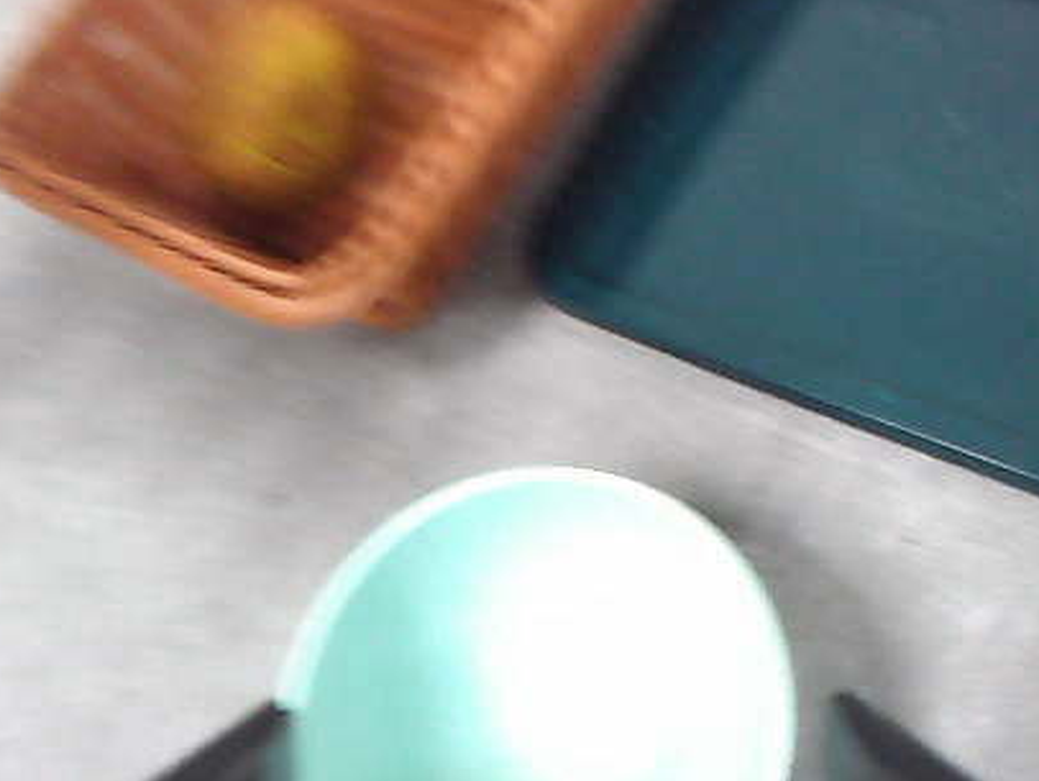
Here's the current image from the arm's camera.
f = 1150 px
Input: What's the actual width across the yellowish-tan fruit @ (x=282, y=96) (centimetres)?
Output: around 5 centimetres
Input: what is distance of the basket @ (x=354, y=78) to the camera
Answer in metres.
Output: around 0.38 metres
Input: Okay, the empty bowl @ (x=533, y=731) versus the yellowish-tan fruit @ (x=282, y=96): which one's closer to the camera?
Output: the empty bowl
